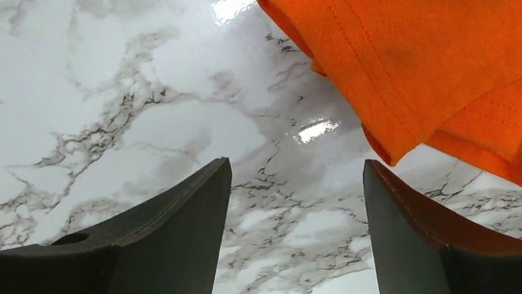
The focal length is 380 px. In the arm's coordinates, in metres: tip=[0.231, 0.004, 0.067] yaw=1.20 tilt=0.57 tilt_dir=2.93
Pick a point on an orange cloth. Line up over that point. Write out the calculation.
Orange cloth: pixel (453, 9)
Spot straight below the gripper: (307, 123)
Offset right in the picture ~ 0.059 m
Offset up in the picture ~ 0.061 m
Picture right, in the arm's axes = (cos(yaw), sin(yaw)) = (cos(1.20), sin(1.20)) = (0.362, 0.932)
Picture up, in the arm's axes = (-sin(yaw), cos(yaw)) = (-0.932, 0.362)
Move = offset right * picture right + offset up * picture up = 0.059 * (0.362, 0.932) + 0.061 * (-0.932, 0.362) = (-0.035, 0.077) m
New position = tip + move = (0.231, 0.004) + (-0.035, 0.077) = (0.196, 0.081) m
Distance to move = sqrt((-0.035)**2 + 0.077**2) = 0.085 m
Already lined up (within 0.02 m)? 0.085 >= 0.02, so no
